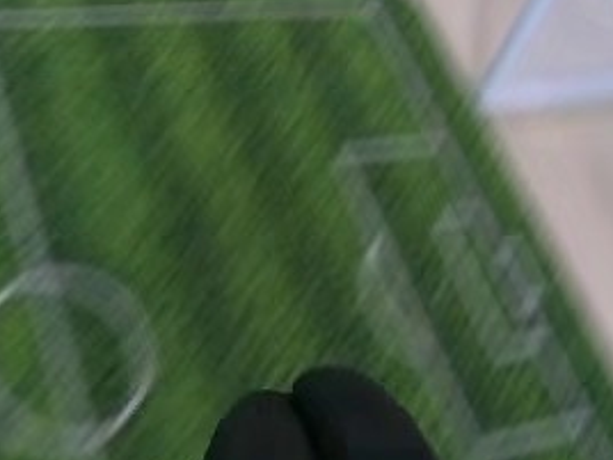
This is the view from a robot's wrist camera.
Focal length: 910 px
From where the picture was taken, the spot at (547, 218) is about 9 in away.
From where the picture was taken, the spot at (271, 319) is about 8 in away.
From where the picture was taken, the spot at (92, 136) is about 9 in away.
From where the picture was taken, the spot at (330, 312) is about 8 in away.
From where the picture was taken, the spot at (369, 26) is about 10 in away.
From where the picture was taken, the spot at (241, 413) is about 3 in away.
